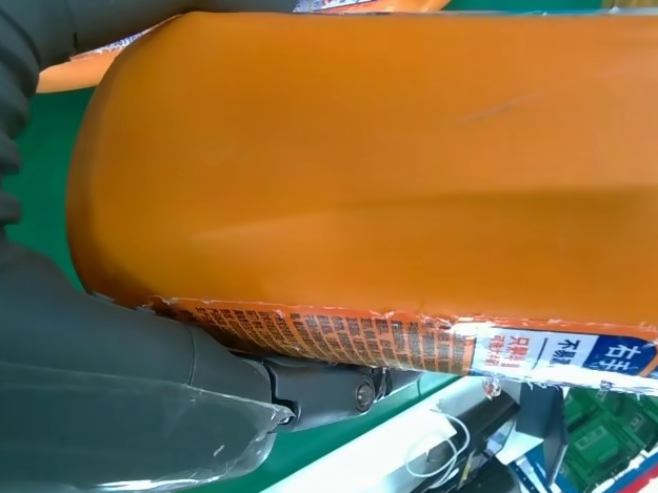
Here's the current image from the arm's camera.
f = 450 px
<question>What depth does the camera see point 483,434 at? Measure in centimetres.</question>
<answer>68.3 cm</answer>
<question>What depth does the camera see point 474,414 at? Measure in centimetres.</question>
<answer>68.2 cm</answer>
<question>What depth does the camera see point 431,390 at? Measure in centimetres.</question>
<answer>59.5 cm</answer>
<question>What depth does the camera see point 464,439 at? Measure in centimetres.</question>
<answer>66.9 cm</answer>
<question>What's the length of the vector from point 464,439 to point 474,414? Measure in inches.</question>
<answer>1.6 in</answer>
